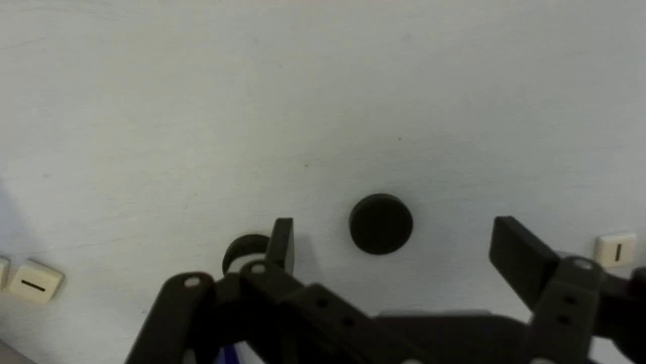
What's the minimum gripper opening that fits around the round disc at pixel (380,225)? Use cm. 3.1 cm
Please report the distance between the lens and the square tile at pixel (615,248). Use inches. 7.8 in
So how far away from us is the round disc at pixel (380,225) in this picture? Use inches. 7.1 in
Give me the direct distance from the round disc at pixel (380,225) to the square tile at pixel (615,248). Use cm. 13.0 cm
